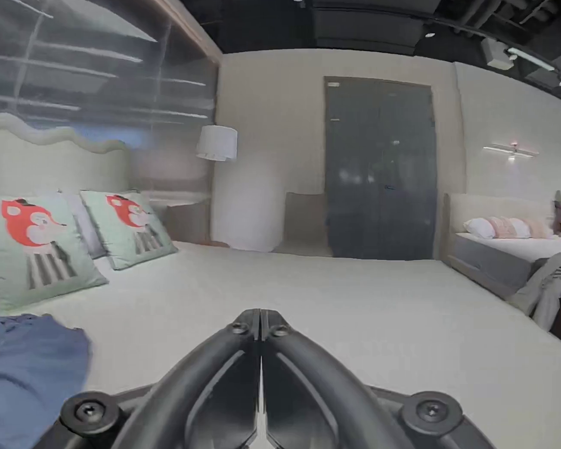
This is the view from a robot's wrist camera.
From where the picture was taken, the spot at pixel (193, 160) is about 2.49 meters away.
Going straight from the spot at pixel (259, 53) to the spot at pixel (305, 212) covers 2.30 meters.
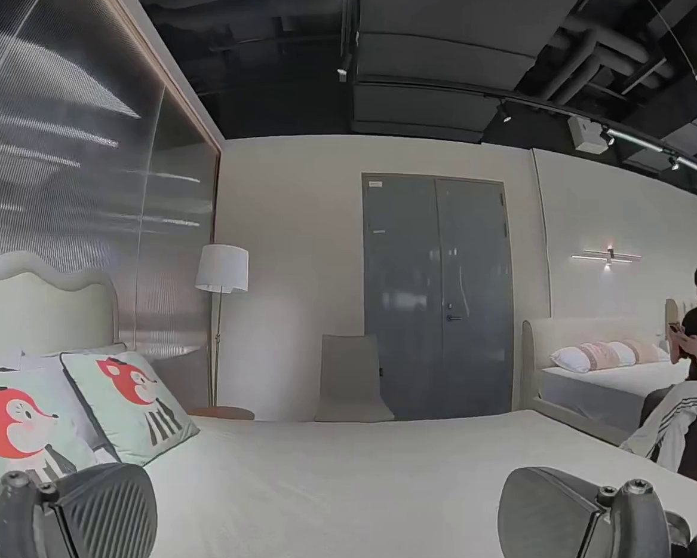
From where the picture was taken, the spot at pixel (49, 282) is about 0.94 meters away.
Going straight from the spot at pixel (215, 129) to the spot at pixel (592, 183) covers 4.13 meters.
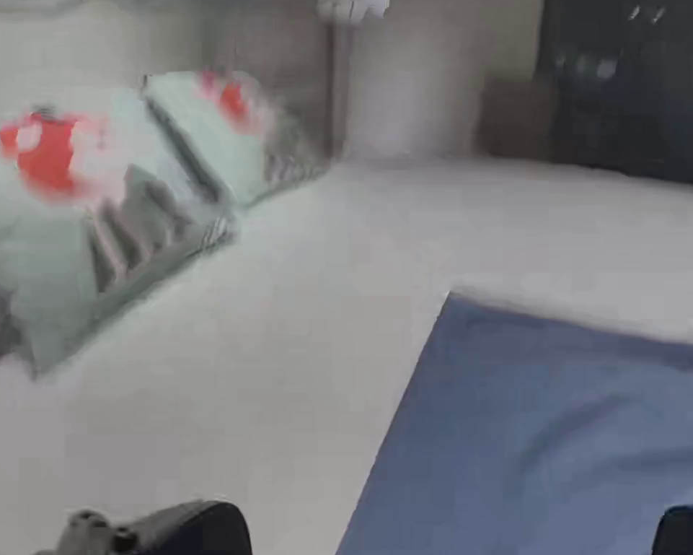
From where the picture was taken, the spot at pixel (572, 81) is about 2.27 meters away.
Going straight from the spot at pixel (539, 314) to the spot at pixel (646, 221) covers 0.56 meters.
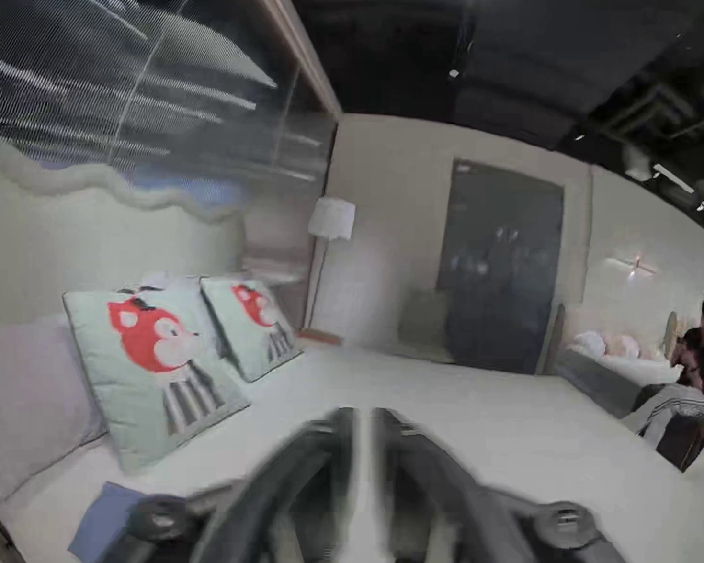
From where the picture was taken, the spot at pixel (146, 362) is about 0.47 meters away.
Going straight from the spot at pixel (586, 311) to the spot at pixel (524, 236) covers 1.17 meters.
